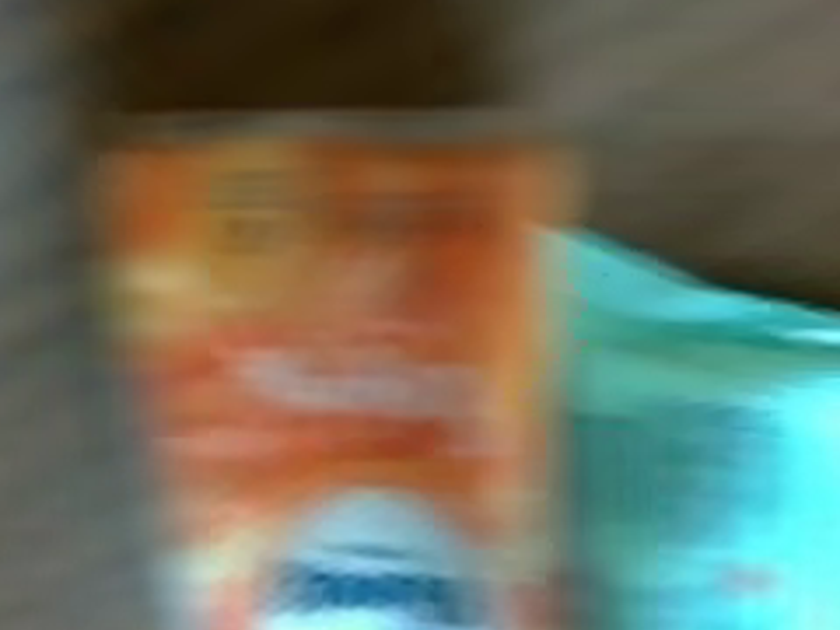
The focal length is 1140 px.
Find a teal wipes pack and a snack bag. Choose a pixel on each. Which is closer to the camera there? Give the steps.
Teal wipes pack: pixel (834, 467), depth: about 15.2 cm
Snack bag: pixel (330, 239), depth: about 12.8 cm
Compare the depths: 12.8 < 15.2
Closer to the camera: snack bag
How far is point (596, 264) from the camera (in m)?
0.159
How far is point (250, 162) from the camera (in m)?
0.125
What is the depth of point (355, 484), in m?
0.142
